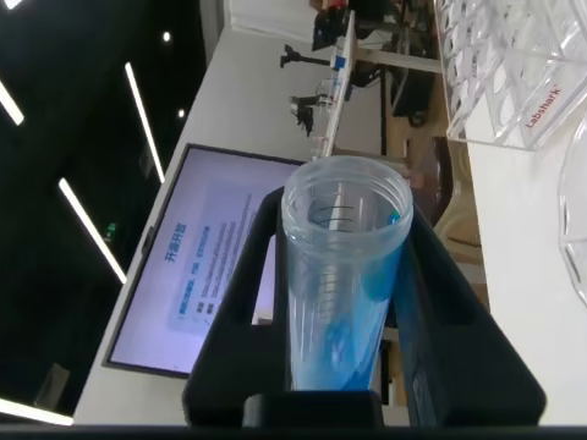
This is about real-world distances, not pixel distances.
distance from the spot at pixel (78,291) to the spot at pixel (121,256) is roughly 63.7 cm
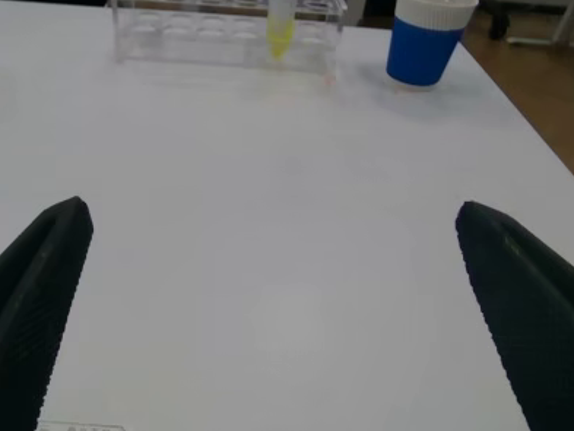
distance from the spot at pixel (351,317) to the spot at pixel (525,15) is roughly 370.0 cm
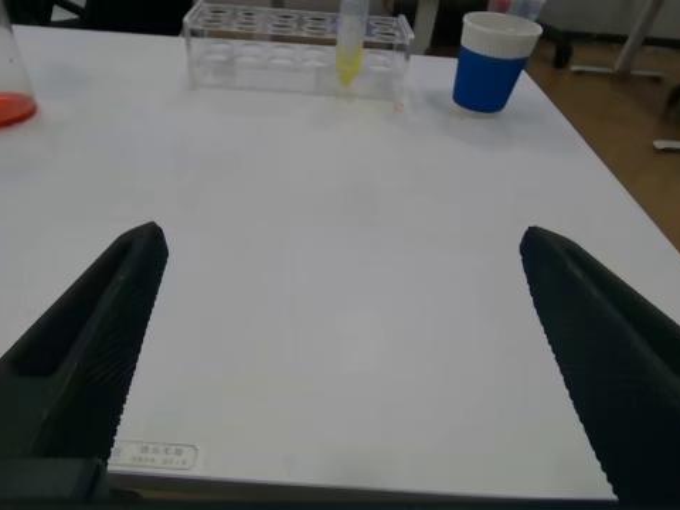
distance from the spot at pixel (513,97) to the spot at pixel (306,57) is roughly 25.0 cm
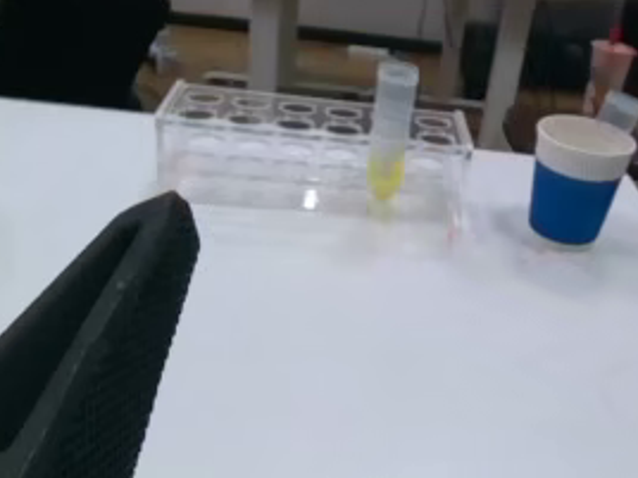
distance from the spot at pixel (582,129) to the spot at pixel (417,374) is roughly 25.9 cm
